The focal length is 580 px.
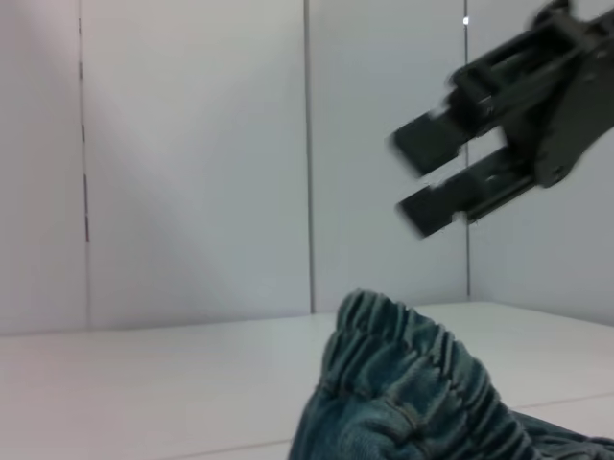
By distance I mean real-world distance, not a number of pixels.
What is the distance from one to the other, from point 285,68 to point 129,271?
47.4 cm

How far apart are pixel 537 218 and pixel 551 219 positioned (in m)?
0.032

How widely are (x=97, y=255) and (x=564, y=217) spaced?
0.834m

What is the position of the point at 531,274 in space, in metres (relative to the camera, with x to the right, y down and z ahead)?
(0.450, 0.080, 1.146)

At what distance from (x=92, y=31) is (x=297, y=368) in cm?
67.9

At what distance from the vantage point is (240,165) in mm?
1082

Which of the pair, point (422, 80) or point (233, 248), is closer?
point (233, 248)

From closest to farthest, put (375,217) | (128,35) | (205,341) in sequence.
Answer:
1. (205,341)
2. (128,35)
3. (375,217)

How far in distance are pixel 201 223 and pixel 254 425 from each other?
1.924 feet

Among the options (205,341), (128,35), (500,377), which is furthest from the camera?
(128,35)

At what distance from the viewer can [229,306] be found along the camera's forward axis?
1.073 metres

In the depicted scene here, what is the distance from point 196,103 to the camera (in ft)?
3.461

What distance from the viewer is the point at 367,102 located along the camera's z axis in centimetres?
117.7

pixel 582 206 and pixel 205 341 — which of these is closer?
pixel 205 341

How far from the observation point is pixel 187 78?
105.0 cm

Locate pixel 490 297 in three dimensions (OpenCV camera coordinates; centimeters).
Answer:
(40.4, 13.7, 125.1)

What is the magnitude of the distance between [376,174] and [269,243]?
0.885 feet

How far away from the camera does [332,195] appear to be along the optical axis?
1.148 m

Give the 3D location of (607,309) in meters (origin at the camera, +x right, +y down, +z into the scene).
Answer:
(0.519, 0.128, 0.998)

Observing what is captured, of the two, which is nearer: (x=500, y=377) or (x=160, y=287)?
(x=500, y=377)

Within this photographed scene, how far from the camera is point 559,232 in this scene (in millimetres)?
1082

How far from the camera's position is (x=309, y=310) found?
1.133 metres

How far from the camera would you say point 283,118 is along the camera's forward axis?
111.0 centimetres
